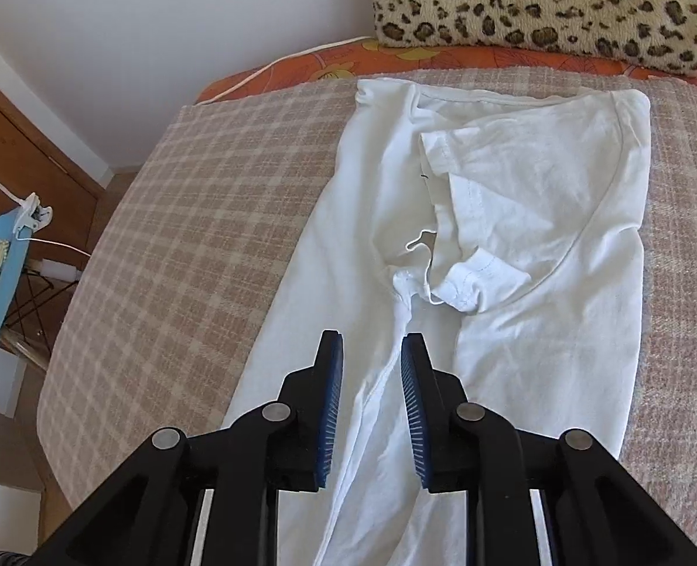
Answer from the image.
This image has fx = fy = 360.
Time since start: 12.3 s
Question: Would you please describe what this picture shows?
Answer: A black two-fingered gripper is positioned over a white garment spread on a checked surface, with a leopard-print cushion-like item at the top.

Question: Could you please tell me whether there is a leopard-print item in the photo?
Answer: Yes, there is.

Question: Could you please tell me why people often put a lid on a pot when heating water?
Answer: A lid keeps heat in, so the water boils faster.

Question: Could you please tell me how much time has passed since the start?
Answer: 12.3 seconds

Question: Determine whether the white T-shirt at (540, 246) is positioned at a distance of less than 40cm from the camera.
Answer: yes

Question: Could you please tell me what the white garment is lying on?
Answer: The white garment is lying on a checked fabric surface.

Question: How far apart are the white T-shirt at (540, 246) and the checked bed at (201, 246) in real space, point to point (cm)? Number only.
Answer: 26.5

